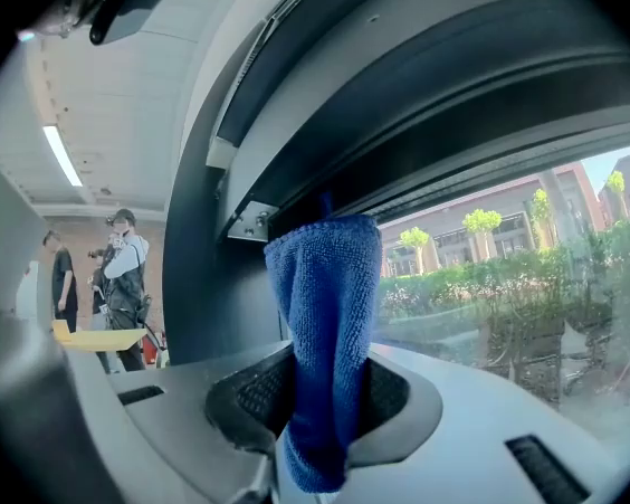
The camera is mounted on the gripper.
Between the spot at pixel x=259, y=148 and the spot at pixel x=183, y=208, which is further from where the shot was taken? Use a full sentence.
Comparing how far the spot at pixel x=183, y=208 and the spot at pixel x=259, y=148 are from the camera, the farther is the spot at pixel x=183, y=208.

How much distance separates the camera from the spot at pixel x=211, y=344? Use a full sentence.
The camera is separated from the spot at pixel x=211, y=344 by 12.7 centimeters.

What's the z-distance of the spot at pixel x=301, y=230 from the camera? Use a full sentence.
The spot at pixel x=301, y=230 appears at a camera distance of 8.5 centimeters.

